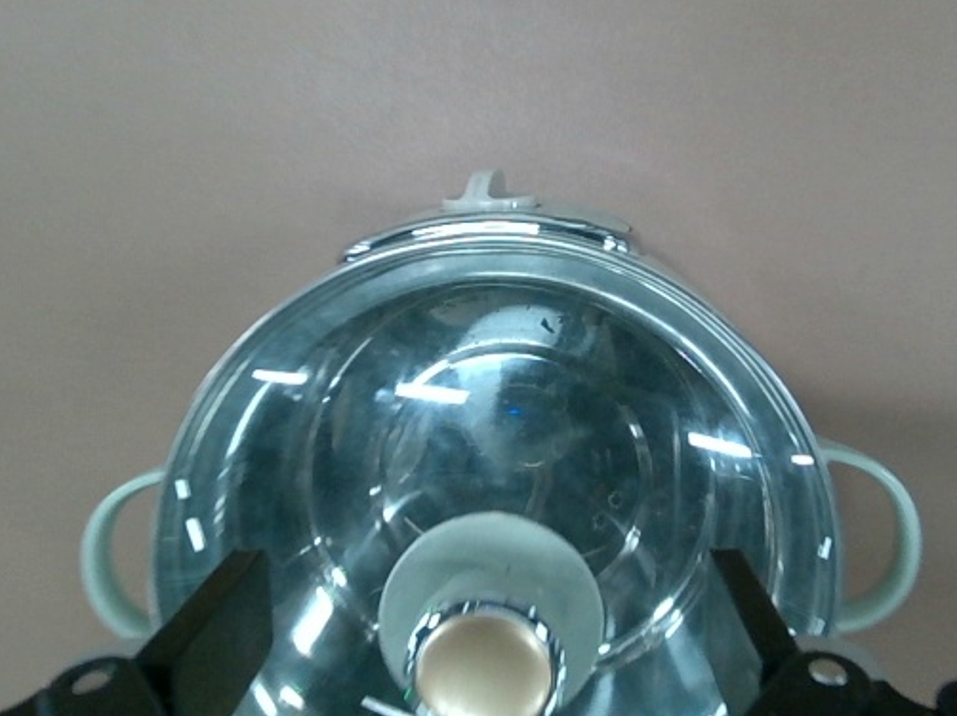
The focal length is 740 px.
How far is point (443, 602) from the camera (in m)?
0.21
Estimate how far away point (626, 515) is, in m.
0.34
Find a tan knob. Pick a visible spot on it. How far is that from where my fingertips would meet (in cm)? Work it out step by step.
Where the fingertips would meet: at (489, 565), depth ≈ 16.4 cm
Tan knob: at (481, 667), depth ≈ 20.1 cm
Ahead = object depth - fingertip depth = 20.1 - 16.4 = 3.7 cm
Right of the fingertips ≈ -0.5 cm
Down from the fingertips ≈ 4.2 cm
Total distance = sqrt(ahead^2 + right^2 + down^2) = sqrt(3.7^2 + (-0.5)^2 + 4.2^2) = 5.6 cm
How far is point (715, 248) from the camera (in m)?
0.38
